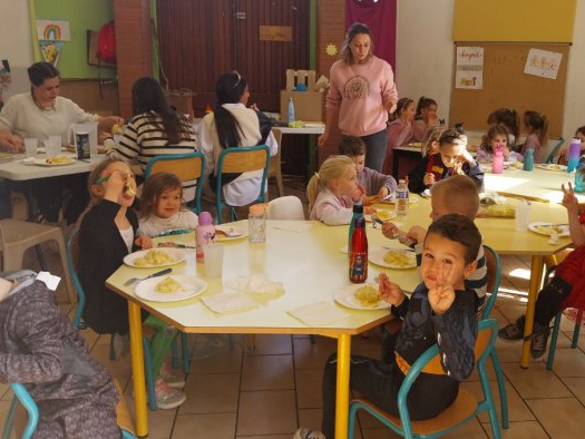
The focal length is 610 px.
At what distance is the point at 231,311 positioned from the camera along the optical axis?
208 cm

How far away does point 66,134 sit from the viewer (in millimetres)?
4891

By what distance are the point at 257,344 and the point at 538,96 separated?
186 inches

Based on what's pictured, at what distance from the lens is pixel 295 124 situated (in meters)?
6.58

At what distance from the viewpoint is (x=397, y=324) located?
8.63 feet

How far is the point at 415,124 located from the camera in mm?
6193

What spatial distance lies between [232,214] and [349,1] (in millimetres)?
3948

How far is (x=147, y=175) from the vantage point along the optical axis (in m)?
3.76

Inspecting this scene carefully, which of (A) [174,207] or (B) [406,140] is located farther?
(B) [406,140]

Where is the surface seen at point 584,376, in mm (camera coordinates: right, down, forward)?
(1499, 805, 3067)

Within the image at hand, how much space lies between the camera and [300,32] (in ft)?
25.1

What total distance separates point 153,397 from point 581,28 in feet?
18.7

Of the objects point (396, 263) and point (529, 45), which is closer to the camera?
point (396, 263)

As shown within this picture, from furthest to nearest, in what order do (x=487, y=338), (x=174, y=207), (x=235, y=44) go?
(x=235, y=44) > (x=174, y=207) > (x=487, y=338)

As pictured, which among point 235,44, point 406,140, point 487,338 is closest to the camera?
point 487,338

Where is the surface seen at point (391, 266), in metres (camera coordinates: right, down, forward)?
(0.40, 0.19, 2.47)

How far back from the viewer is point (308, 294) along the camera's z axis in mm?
2238

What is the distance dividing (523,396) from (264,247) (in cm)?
144

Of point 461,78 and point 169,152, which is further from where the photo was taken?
point 461,78

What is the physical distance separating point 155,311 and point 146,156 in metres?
2.11

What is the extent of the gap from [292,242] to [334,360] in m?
0.75

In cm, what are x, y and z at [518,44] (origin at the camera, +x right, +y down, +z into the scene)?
(248, -193, 657)

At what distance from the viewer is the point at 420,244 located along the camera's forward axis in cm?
261
